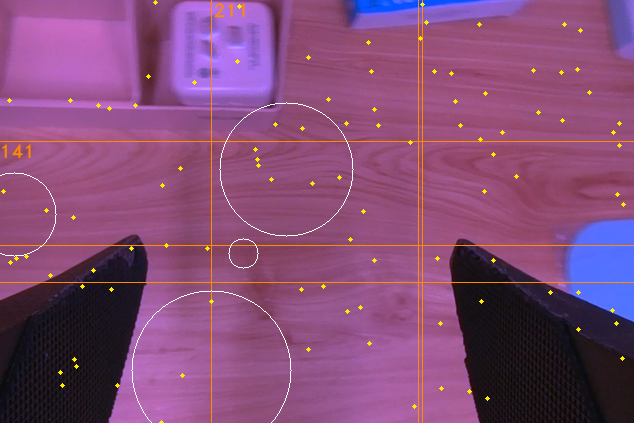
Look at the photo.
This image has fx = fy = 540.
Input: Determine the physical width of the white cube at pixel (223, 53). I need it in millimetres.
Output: ~58 mm
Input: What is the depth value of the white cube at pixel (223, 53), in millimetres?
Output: ~296 mm
